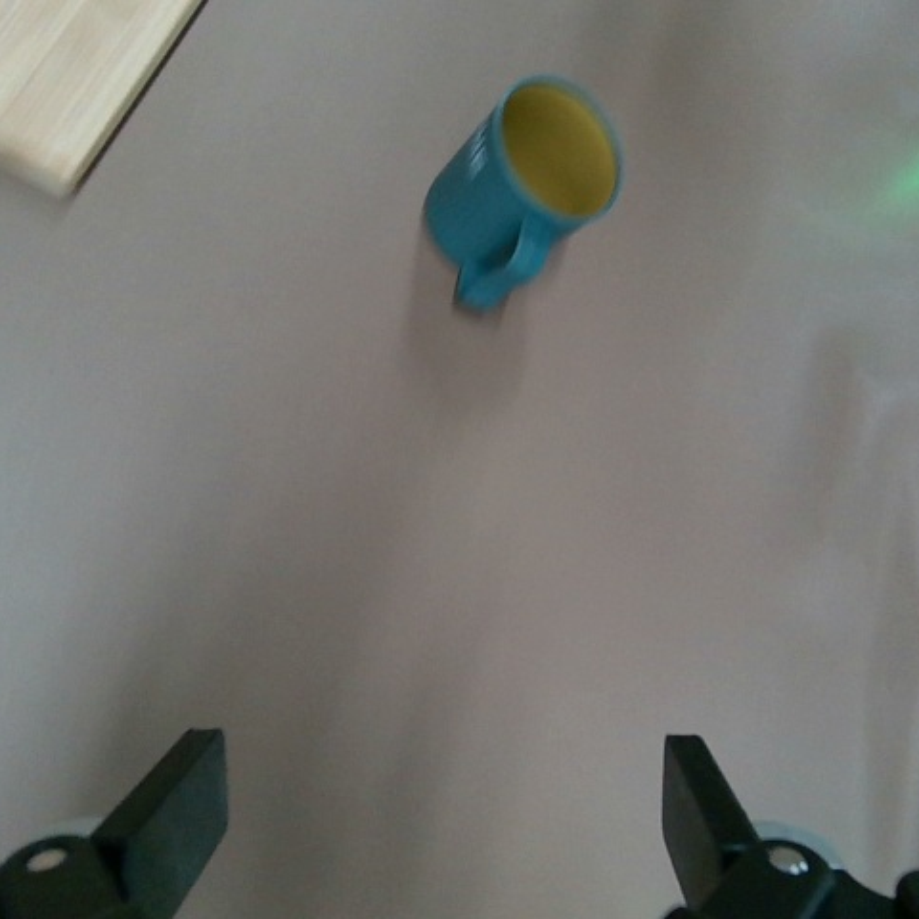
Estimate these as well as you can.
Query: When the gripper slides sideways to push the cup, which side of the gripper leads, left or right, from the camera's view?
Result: right
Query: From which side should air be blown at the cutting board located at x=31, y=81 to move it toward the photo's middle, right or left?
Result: left
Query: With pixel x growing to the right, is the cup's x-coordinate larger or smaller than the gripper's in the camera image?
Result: larger
